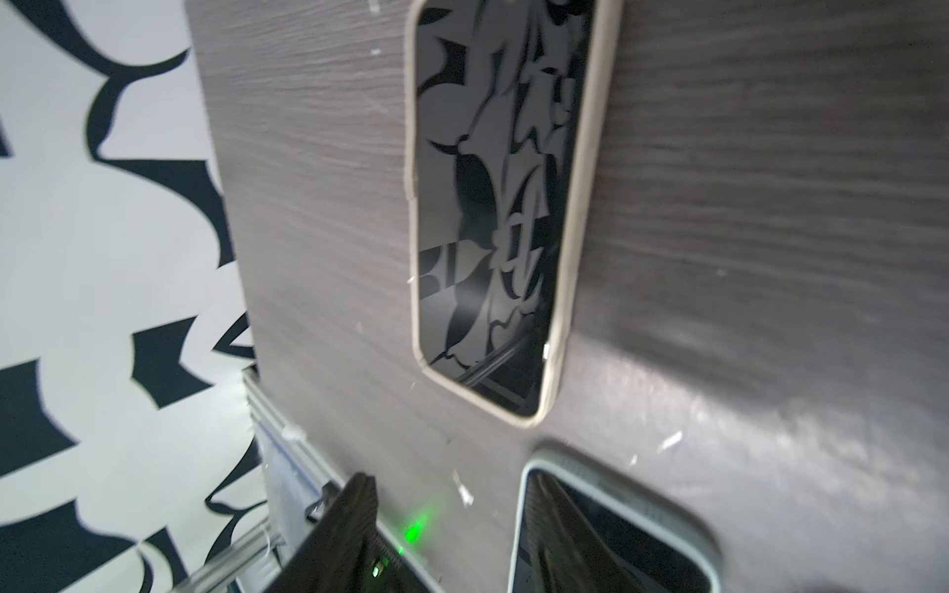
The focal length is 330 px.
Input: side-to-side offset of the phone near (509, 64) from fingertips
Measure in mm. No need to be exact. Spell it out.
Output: right: fourteen millimetres
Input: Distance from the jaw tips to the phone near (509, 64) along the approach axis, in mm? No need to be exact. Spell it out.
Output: seventy-six millimetres
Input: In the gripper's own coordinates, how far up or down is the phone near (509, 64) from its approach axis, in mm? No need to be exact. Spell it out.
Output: up: one hundred four millimetres
